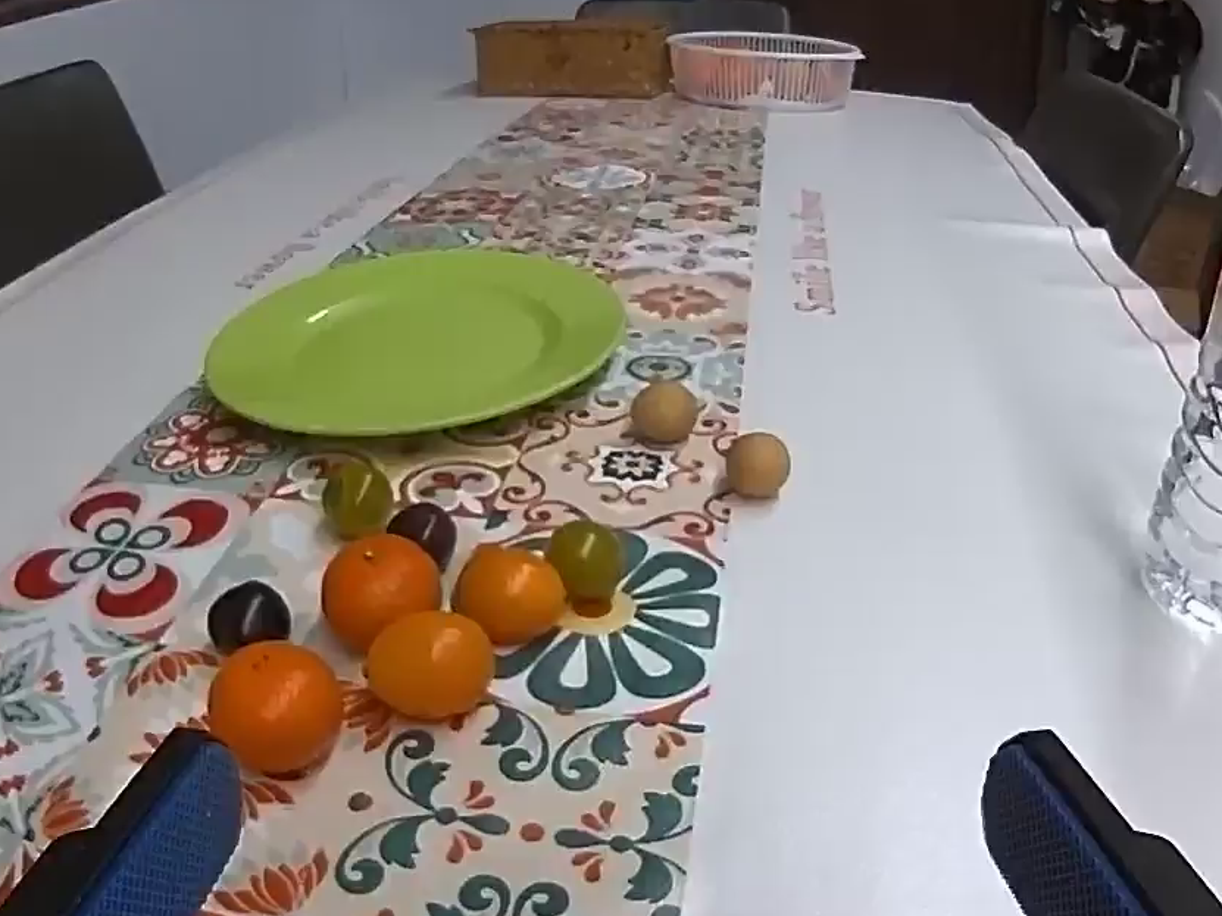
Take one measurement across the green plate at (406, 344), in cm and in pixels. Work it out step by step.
True size: about 21.8 cm
Opposite edges: (205, 367), (622, 318)
Size in the image = sqrt((622 - 205)^2 + (367 - 318)^2) = 420 px
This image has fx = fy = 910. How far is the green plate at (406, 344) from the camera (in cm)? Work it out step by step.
Distance = focal length * true size / size in the image = 910 * 21.8 / 420 = 47.2 cm
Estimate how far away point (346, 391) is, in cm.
43.3
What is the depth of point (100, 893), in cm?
7.0
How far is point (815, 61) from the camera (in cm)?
102.9
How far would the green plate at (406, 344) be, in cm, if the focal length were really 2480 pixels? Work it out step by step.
Distance = focal length * true size / size in the image = 2480 * 21.8 / 420 = 128.7 cm
